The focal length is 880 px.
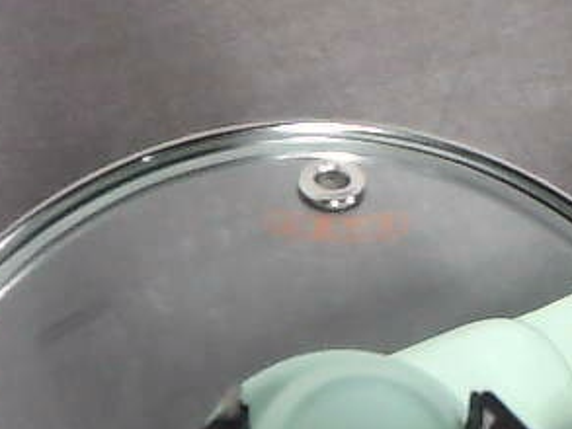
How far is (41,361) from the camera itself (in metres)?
0.16

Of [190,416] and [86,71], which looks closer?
[190,416]

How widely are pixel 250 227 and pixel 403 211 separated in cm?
3.1

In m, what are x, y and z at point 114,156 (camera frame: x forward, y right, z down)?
(0.461, -0.087, -0.029)

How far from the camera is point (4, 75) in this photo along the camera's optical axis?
478 mm

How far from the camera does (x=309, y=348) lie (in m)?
0.18

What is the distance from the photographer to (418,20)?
0.51m

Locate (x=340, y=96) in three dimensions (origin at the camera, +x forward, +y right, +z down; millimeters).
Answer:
(483, 30, -65)

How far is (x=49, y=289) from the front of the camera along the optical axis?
0.17 m

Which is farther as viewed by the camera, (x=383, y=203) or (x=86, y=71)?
(x=86, y=71)

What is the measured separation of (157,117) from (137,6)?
2.87 inches

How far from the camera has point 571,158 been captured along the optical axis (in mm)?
473

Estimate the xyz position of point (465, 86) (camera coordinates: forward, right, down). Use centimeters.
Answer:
(49.0, 10.0, -7.2)

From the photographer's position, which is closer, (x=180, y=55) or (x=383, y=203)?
(x=383, y=203)

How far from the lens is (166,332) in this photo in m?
0.17

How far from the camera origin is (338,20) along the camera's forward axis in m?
0.51

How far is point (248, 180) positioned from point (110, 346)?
4.1 cm

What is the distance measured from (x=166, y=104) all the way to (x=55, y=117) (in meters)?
0.06

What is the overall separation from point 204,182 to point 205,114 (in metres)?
0.30

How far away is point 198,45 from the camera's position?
1.616ft

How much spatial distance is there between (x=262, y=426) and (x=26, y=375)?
0.07 meters
